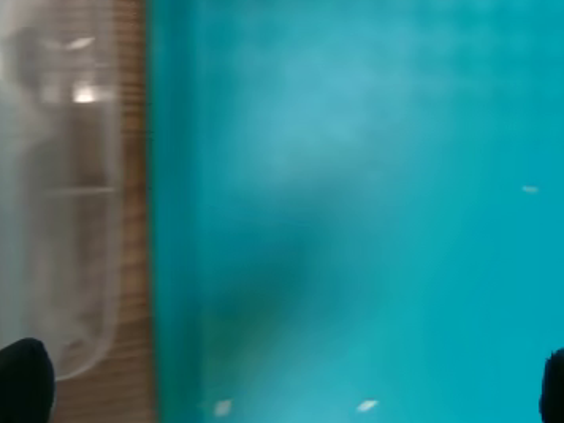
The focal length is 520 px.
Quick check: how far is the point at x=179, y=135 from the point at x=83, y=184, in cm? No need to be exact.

Approx. 4 cm

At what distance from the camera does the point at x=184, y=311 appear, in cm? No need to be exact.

Approx. 21 cm

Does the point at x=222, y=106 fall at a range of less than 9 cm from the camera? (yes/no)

No

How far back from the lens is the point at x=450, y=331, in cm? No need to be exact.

Approx. 23 cm

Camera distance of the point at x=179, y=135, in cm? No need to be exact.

Approx. 20 cm

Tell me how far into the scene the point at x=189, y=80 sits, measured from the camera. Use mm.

Approx. 196 mm

